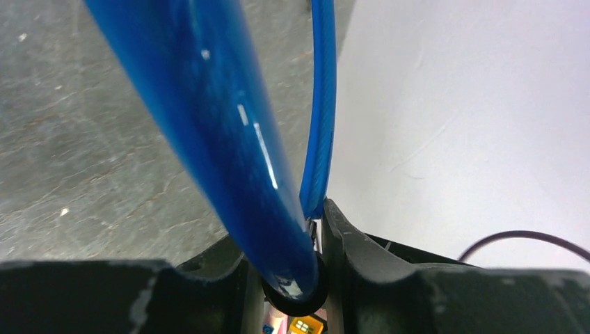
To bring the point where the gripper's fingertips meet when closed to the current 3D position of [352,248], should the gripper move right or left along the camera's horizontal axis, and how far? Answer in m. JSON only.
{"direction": "right", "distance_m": 0.017}

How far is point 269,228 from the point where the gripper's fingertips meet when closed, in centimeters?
7.2

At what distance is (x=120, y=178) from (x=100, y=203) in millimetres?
20

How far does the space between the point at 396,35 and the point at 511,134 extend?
1.045 ft

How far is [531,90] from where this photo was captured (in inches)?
23.53

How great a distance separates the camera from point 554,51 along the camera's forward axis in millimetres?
574

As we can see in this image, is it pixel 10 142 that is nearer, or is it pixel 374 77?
pixel 10 142

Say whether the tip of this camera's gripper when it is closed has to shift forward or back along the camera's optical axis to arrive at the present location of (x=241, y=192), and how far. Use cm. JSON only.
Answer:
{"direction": "back", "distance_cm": 8.0}

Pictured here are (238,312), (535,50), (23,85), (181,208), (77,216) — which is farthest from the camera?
(535,50)

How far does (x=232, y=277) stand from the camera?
0.061 metres

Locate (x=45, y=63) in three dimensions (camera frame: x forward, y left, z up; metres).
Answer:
(0.142, 0.121, 0.050)

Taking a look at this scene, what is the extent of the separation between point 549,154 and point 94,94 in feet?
2.514

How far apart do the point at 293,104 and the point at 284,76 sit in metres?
0.078

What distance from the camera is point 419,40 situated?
0.639 m

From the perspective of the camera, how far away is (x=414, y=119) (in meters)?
0.674

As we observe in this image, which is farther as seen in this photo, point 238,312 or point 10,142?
point 10,142

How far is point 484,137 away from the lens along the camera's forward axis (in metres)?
0.639

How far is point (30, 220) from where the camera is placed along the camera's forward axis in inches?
6.31

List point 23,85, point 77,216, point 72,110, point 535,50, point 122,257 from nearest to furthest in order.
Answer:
1. point 23,85
2. point 72,110
3. point 77,216
4. point 122,257
5. point 535,50

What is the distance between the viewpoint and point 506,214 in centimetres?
65.7

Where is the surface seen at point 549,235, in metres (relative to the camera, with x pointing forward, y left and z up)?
(0.640, -0.536, -0.144)

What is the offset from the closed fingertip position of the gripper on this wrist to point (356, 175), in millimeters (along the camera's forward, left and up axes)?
(589, -140, 2)

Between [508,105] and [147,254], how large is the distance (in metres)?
0.696

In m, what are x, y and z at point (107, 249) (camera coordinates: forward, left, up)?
(0.217, 0.140, -0.059)

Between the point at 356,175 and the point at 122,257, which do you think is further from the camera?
the point at 356,175

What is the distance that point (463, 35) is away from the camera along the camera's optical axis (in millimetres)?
614

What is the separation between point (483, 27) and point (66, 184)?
2.377 ft
